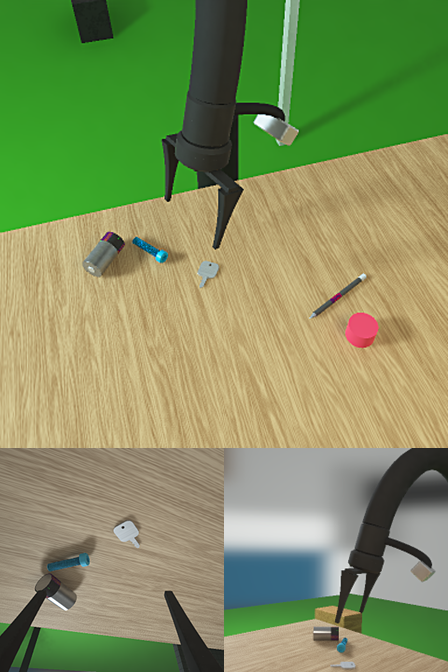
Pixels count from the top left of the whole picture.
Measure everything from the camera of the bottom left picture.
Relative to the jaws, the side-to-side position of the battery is 8 centimetres to the left.
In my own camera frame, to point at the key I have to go up.
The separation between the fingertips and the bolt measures 10 centimetres.
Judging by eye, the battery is 25 centimetres from the camera.
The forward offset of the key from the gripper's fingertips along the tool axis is 8 centimetres.
